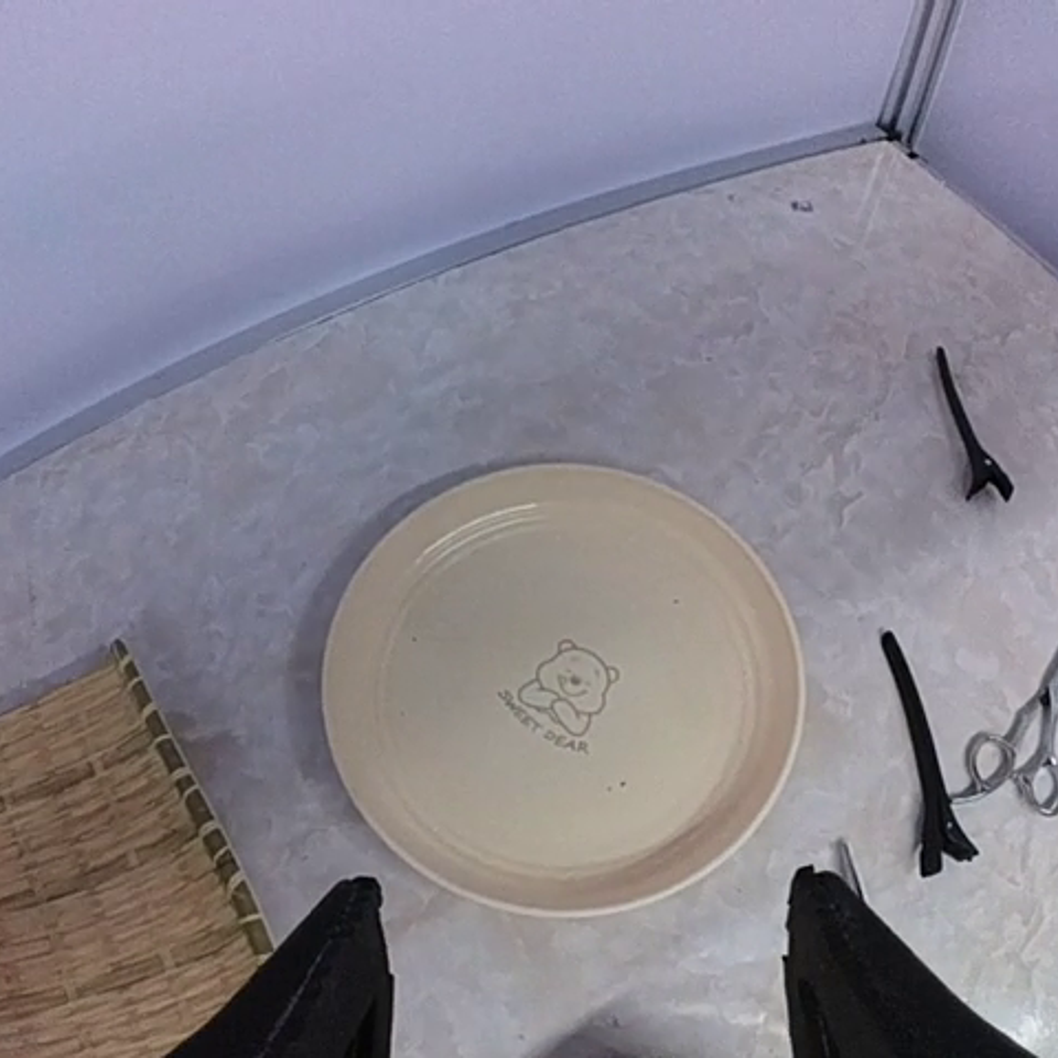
- If you read the photo like a line of English text, does the thin black clip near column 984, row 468 come after or before the middle?
- after
- If the photo were mistakenly rotated 180 degrees and then flipped top-to-bottom, which side of centre would the woven bamboo tray near column 93, row 920 be on, right or left?
- right
- To move the thin black clip toward the middle of the image, do I slide it right or left?
- left
